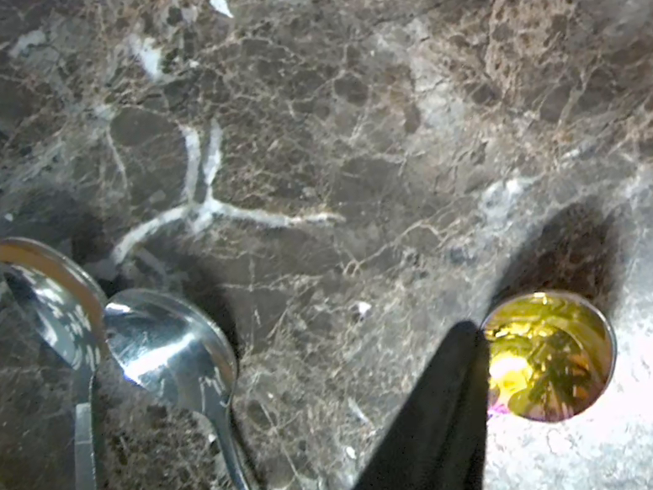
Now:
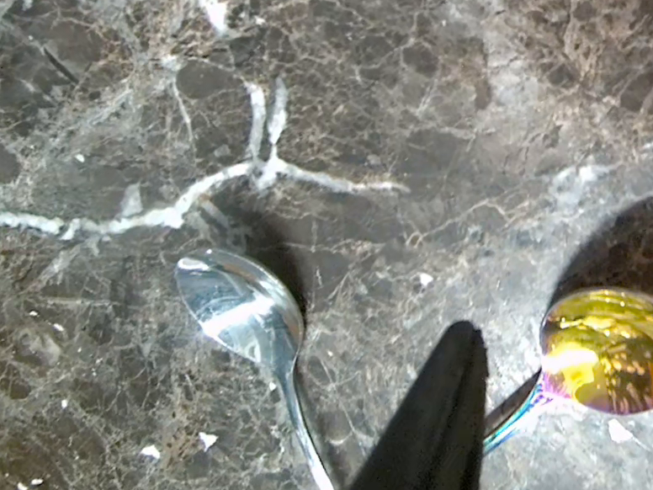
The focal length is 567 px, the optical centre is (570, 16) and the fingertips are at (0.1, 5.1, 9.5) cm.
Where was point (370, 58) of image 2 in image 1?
[303, 92]
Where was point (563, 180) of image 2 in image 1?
[491, 195]
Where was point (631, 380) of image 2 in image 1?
[558, 388]
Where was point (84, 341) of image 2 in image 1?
[10, 413]
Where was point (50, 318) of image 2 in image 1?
out of view
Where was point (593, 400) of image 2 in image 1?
[529, 411]
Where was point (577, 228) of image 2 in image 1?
[507, 241]
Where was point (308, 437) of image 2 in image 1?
[248, 489]
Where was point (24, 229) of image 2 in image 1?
out of view
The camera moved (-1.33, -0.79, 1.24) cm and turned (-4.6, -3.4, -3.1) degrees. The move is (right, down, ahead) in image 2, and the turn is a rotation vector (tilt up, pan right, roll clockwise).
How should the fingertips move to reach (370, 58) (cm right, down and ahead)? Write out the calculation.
Match in image 1: (303, 92)
Lens distortion: small
Without the rotation = (303, 92) rotated by (4.6, 3.4, 3.1) degrees = (342, 32)
Shift in x = 342 − 370 = -28 px
Pixels from centre = 342 − 570 = -228 px
Depth = (focal length × move right − pixels from centre × move ahead) ÷ shift = (567 × (-1.33) − (-228) × 1.24) ÷ (-28) = (-754.11 − (-282.72)) ÷ (-28) = -471.39 ÷ (-28) = 16.8 cm
Right of the camera = (x − centre x) × depth ÷ focal length = (370 − 570) × 16.8 ÷ 567 = -5.9 cm
Down from the camera = (y − centre y) × depth ÷ focal length = (58 − 16) × 16.8 ÷ 567 = 1.2 cm
From the fingertips = (right, down, depth) − fingertips = (-5.9, 1.2, 16.8) − (0.1, 5.1, 9.5) = (-6.0, -3.9, 7.3) cm
Would closing now pinch that exact spot? no
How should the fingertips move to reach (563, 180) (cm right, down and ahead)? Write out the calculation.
Match in image 1: (491, 195)
Lens distortion: small
Without the rotation = (491, 195) rotated by (4.6, 3.4, 3.1) degrees = (518, 142)
Shift in x = 518 − 563 = -45 px
Pixels from centre = 518 − 570 = -52 px
Depth = (focal length × move right − pixels from centre × move ahead) ÷ shift = (567 × (-1.33) − (-52) × 1.24) ÷ (-45) = (-754.11 − (-64.48)) ÷ (-45) = -689.63 ÷ (-45) = 15.3 cm
Right of the camera ≈ -0.2 cm
Down from the camera ≈ 4.1 cm
From the fingertips = (right, down, depth) − fingertips = (-0.2, 4.1, 15.3) − (0.1, 5.1, 9.5) = (-0.3, -1.0, 5.8) cm
Would closing now pinch that exact spot? no
